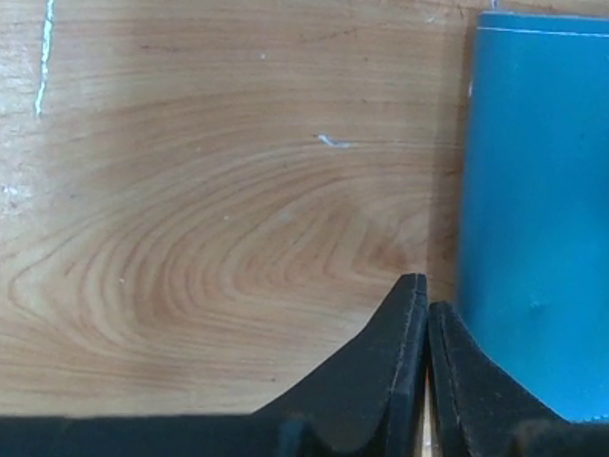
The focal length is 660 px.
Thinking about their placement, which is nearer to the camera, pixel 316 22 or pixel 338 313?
pixel 316 22

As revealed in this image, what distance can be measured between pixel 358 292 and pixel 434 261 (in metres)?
0.020

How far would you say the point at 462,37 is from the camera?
143mm

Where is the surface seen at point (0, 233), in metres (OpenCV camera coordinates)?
(-0.055, 0.001, 0.133)

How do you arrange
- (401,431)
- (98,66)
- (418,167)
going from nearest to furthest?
(401,431)
(98,66)
(418,167)

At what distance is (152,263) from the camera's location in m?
0.142

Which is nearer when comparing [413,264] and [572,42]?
[572,42]

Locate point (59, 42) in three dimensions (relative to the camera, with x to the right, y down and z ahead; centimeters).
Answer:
(-4.2, -3.3, 12.6)

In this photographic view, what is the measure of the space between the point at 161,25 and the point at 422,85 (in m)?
0.054

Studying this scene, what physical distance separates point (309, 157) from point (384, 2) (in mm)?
36

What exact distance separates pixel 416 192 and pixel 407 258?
16 mm

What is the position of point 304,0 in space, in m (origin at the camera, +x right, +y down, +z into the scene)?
(0.000, -0.045, 0.133)

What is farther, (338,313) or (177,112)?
(338,313)

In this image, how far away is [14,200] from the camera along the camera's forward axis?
0.132m

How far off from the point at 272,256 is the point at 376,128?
0.036m

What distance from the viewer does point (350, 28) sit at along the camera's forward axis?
0.137 metres

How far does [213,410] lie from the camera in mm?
156

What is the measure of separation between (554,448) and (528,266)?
0.403ft

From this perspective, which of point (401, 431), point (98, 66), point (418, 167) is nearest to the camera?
point (401, 431)

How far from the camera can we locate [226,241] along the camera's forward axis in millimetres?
144

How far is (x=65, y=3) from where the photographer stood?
12.4 centimetres

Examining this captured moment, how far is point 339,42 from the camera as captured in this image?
0.137 m

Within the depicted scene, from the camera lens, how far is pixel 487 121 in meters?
0.141
